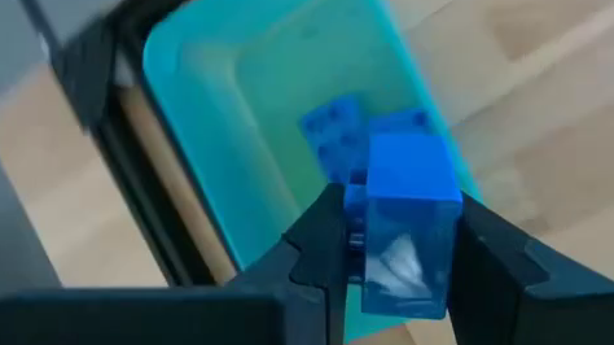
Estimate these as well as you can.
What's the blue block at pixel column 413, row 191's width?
18 mm.
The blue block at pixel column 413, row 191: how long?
43 mm.
